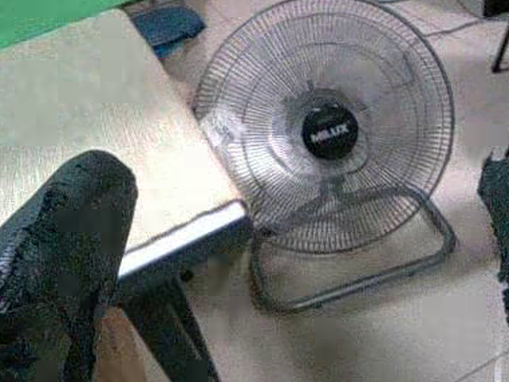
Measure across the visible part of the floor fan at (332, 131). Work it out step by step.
Real size ≈ 49.9 cm
Endpoints: (290, 0), (381, 284)
Size in the image = √((381 - 290)² + (284 - 0)²) = 298 px
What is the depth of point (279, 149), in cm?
84.9
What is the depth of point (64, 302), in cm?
7.0
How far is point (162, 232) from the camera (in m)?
0.264
